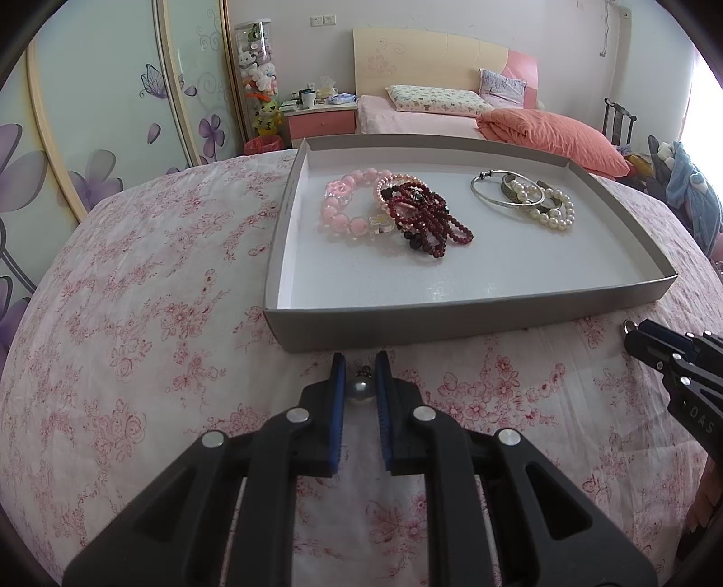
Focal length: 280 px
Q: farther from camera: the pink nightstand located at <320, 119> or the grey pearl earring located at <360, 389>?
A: My answer is the pink nightstand.
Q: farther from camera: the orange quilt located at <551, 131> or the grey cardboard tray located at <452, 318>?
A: My answer is the orange quilt.
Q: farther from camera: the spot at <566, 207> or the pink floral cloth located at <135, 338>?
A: My answer is the spot at <566, 207>.
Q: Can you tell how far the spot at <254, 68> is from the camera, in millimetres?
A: Roughly 1267 millimetres from the viewpoint.
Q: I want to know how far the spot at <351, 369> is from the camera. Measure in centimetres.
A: Roughly 12.9 centimetres from the viewpoint.
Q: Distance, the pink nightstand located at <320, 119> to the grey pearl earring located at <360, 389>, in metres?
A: 1.839 metres
